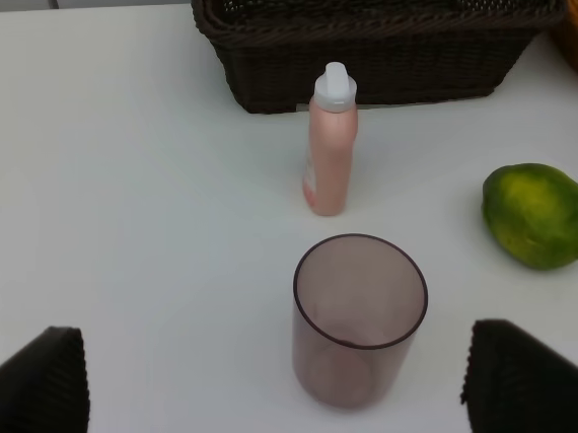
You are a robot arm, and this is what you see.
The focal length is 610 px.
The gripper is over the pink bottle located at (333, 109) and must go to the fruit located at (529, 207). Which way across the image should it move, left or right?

Right

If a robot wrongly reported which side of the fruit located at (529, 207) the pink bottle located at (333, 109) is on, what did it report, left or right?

Right

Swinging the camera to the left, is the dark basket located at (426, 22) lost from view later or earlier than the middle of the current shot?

Earlier

